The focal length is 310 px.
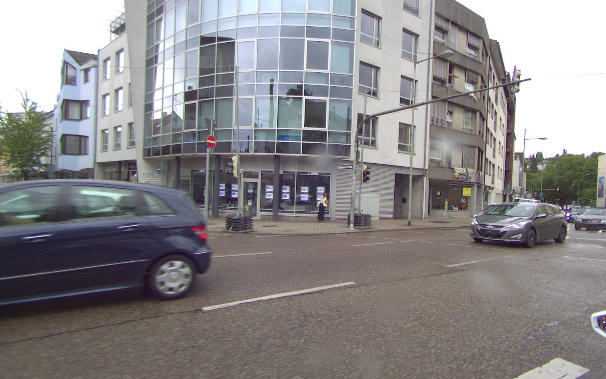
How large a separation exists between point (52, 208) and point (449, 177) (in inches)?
974

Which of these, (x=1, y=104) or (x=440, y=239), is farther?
(x=1, y=104)

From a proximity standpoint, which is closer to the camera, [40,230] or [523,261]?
[40,230]

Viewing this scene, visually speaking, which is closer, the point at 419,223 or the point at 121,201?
the point at 121,201

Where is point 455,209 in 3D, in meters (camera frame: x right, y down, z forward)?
(12.05, 1.34, 24.92)

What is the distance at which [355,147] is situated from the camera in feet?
49.3

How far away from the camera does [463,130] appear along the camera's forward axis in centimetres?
2458

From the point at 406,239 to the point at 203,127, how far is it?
10.5 metres

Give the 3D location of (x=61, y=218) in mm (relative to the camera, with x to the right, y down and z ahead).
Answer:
(-3046, 325, 3887)

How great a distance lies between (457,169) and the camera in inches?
954

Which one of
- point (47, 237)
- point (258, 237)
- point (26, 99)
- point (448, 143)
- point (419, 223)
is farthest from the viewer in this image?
point (26, 99)

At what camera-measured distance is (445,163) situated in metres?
24.0

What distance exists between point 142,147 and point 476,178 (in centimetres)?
2624

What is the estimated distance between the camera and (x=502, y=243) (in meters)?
10.4

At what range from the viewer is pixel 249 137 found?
16.9 meters

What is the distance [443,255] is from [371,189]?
11919 millimetres

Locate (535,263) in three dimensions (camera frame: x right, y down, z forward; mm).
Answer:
(5290, 1582, 7152)

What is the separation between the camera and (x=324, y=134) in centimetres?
1695

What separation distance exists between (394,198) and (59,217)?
22721mm

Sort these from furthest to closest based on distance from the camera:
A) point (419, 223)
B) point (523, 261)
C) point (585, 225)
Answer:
point (585, 225)
point (419, 223)
point (523, 261)

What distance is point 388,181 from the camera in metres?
20.5

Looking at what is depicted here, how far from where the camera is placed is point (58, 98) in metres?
32.6

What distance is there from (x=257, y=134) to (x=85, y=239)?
13.9 meters
